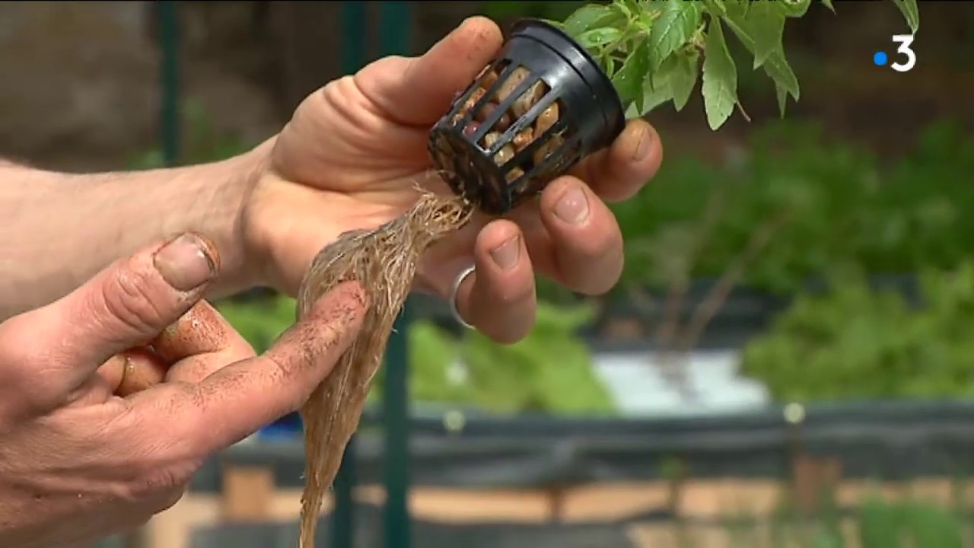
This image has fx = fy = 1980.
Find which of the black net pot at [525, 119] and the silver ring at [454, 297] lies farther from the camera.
the silver ring

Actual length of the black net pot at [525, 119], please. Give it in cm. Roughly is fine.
5 cm

